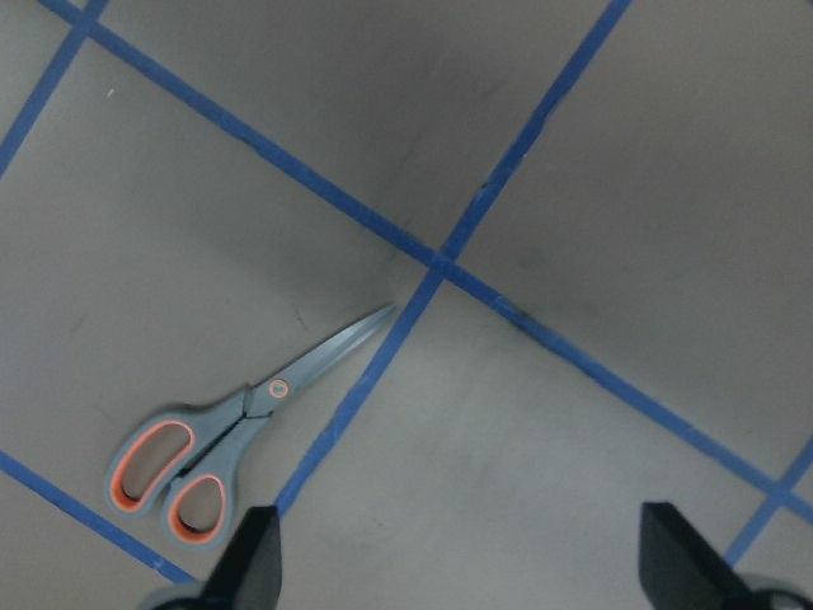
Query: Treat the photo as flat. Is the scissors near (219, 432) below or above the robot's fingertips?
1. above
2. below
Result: 1
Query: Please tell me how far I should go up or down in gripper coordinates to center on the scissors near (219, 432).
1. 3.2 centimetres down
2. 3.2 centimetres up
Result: 1
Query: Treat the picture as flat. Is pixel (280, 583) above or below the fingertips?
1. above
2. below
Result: 2
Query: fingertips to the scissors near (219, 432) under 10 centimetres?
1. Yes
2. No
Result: 2
